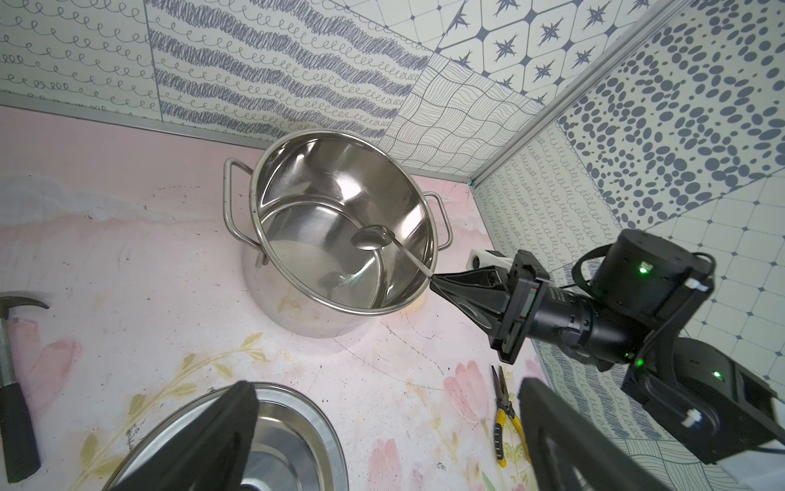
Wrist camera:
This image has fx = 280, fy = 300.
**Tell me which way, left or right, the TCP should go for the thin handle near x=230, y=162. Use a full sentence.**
From the hand's current position, the thin handle near x=230, y=162 is to the left.

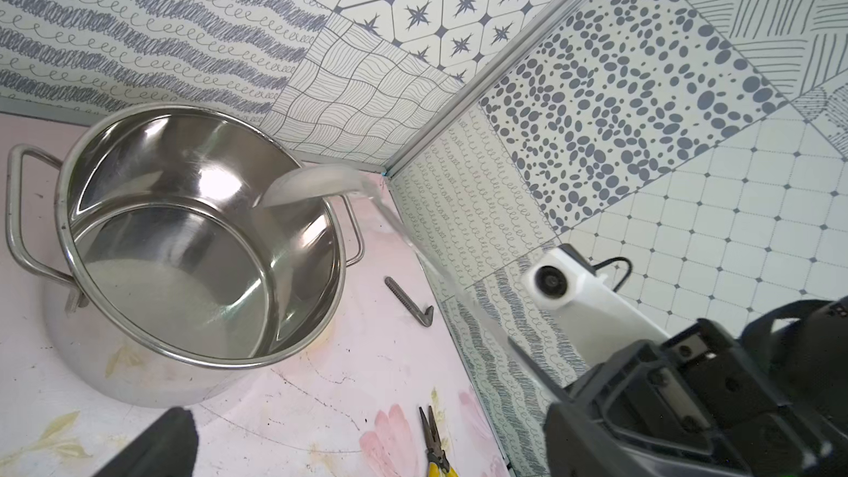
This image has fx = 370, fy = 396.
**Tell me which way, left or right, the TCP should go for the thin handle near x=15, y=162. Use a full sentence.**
From the hand's current position, the thin handle near x=15, y=162 is to the left.

